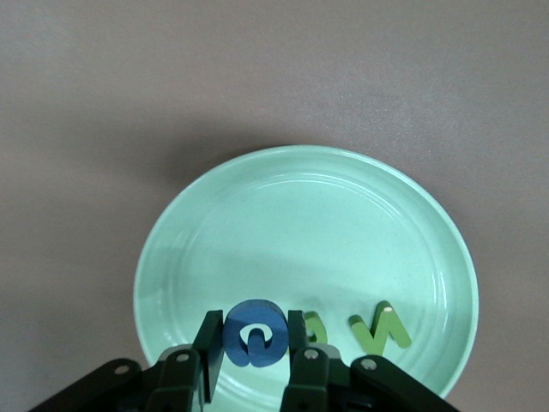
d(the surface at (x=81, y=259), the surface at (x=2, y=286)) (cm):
6
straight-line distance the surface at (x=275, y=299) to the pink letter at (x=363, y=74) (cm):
not in view
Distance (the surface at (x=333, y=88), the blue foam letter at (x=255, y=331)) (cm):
13
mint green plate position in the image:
(x=309, y=241)
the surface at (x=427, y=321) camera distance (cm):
20
